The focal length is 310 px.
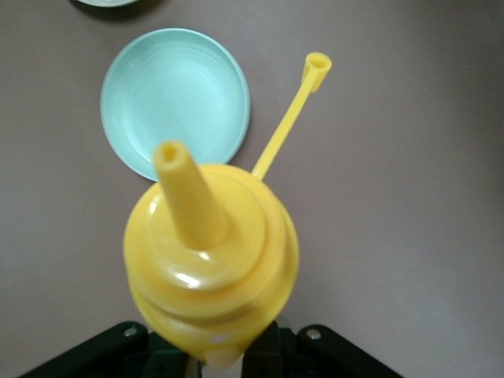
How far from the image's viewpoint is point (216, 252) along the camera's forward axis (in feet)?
0.26

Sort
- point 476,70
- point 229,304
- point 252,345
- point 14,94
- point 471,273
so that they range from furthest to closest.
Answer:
point 14,94 > point 471,273 > point 476,70 > point 252,345 > point 229,304

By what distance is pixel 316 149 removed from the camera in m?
0.41

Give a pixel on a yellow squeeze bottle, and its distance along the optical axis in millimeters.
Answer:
(211, 268), 77 millimeters

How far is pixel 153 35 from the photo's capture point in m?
0.40

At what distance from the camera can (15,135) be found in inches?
17.72

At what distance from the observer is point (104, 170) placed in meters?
0.44

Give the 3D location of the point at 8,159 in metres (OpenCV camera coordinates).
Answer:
(-0.370, -0.046, 0.455)

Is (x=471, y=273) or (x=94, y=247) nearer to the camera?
(x=471, y=273)

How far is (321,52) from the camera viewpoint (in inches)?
15.46

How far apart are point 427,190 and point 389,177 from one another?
5.3 centimetres

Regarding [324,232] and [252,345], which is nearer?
[252,345]

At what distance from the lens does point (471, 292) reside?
0.40 metres

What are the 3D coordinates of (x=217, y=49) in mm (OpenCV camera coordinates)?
(-46, -180, 387)

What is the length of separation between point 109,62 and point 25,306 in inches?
15.72

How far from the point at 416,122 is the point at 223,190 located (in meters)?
0.38

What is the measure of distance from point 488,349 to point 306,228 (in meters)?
0.29

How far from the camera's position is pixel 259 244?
8.2 centimetres
